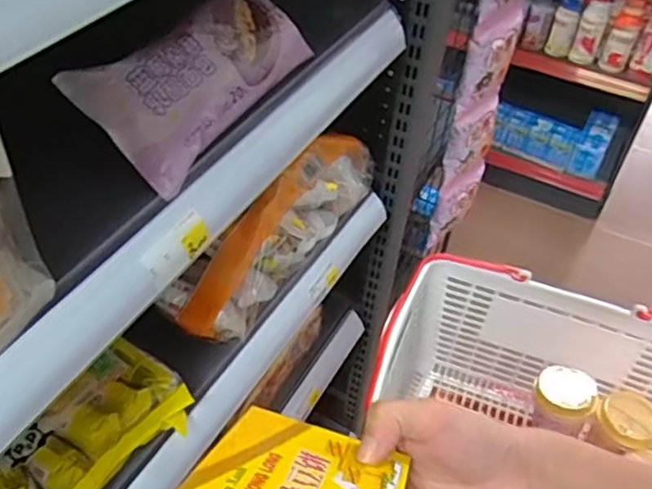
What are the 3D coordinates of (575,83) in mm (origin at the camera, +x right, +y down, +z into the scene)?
(680, -438, 1797)

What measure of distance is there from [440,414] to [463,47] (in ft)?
2.06

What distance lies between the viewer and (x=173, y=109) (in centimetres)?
45.1

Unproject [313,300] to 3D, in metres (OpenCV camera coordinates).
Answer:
(-0.015, 0.064, 0.749)

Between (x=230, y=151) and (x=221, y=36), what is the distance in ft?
0.28

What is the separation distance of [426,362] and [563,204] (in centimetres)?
120.6

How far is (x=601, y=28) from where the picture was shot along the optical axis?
1677mm

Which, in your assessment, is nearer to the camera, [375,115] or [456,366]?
[375,115]

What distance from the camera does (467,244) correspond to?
2.07 m

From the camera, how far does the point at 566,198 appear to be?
6.594 feet

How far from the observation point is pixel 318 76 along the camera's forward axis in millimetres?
584

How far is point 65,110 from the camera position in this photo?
440 mm

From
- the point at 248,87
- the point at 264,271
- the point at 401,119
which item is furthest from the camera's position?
the point at 401,119

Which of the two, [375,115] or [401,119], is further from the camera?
[375,115]

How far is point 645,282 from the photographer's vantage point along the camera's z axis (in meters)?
2.03

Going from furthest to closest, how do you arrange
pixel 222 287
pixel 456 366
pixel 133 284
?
1. pixel 456 366
2. pixel 222 287
3. pixel 133 284

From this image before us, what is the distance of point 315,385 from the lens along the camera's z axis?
3.122ft

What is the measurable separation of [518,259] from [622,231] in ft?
1.04

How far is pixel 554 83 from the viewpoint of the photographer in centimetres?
181.5

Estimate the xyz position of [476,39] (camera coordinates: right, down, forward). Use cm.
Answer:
(19.4, -26.5, 85.0)

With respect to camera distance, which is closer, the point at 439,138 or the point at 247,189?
the point at 247,189

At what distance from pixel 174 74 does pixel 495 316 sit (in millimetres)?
634

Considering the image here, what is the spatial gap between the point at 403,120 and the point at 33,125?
1.559 feet
